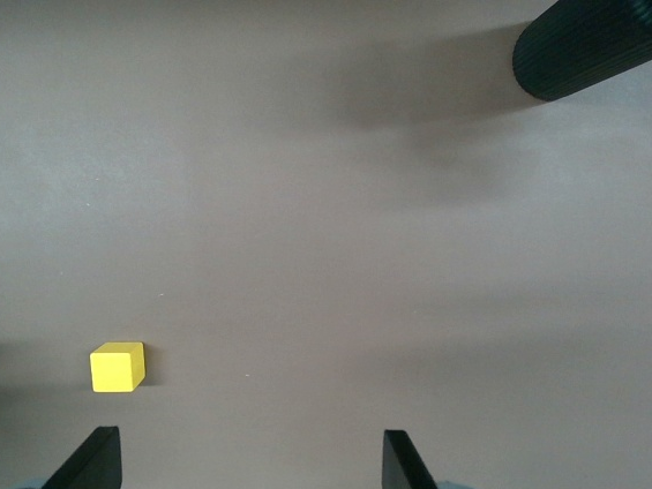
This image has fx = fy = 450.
required gripper move to reach the black cylinder - right 27.7 centimetres / up 24.1 centimetres / forward 25.8 centimetres
distance, fingertips to the block - 41.4 centimetres
